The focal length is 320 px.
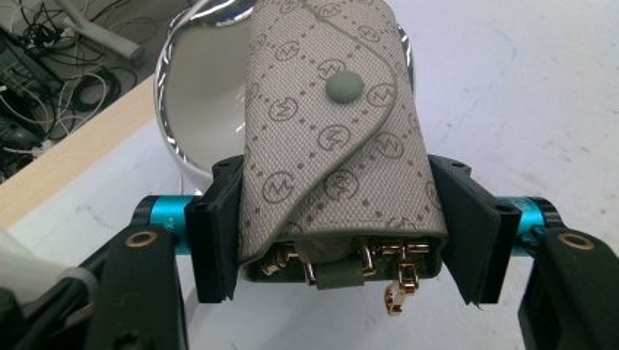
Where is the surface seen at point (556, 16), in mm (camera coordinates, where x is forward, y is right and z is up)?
(273, 214, 138)

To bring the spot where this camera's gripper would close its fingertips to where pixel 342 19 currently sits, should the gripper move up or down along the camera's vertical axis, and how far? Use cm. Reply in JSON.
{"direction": "up", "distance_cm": 6.1}

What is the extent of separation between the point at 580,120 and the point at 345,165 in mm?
234

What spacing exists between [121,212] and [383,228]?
227mm

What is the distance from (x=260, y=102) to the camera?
9.6 centimetres

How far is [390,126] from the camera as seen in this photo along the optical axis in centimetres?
9.0

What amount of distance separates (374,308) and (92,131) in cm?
30.0

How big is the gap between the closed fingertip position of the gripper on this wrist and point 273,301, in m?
0.111

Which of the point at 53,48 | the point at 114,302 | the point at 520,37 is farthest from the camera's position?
the point at 53,48

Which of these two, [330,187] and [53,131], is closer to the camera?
[330,187]

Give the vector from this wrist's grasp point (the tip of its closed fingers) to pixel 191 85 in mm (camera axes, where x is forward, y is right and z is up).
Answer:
(49, -70, 54)

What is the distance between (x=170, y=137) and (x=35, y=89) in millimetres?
1450

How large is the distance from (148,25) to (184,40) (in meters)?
1.539

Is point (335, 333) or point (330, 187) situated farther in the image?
point (335, 333)

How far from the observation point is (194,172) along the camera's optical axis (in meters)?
0.139

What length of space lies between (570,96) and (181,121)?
10.66 inches

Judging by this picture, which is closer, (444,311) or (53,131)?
(444,311)

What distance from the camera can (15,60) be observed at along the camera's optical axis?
111.9cm

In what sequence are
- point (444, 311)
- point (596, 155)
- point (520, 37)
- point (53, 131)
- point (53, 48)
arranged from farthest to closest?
1. point (53, 48)
2. point (53, 131)
3. point (520, 37)
4. point (596, 155)
5. point (444, 311)

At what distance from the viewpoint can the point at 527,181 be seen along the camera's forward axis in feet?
0.684

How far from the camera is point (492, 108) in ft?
0.781

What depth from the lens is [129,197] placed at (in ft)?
0.798

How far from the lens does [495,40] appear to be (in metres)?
0.269

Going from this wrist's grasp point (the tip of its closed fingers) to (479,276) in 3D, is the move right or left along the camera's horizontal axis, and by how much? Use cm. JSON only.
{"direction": "right", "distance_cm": 3.0}

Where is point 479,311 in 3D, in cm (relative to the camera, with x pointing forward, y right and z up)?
(17.7, 9.6, -7.7)

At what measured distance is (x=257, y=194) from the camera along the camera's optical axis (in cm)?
8.4

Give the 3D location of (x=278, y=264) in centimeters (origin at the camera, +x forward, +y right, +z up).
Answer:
(8.4, -0.8, -2.4)
